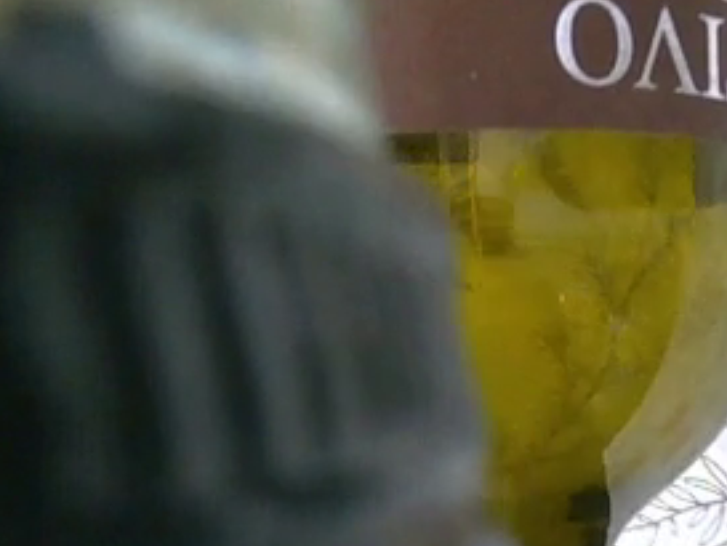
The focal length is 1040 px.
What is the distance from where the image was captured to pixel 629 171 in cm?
9.4

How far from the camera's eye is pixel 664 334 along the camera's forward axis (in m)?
0.099

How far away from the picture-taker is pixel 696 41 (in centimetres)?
9.7

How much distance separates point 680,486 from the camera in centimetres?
19.1

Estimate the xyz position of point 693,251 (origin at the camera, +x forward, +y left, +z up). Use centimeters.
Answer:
(9.8, -3.2, 0.2)

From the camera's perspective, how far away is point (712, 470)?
187 millimetres

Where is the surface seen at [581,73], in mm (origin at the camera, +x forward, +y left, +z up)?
(93, -19, 17)

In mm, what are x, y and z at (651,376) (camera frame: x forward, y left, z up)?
(101, -29, -10)

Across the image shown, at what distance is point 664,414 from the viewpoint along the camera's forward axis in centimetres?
10.3

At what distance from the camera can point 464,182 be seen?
93 millimetres

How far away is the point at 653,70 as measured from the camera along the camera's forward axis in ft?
0.311

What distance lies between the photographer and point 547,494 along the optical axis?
103 mm
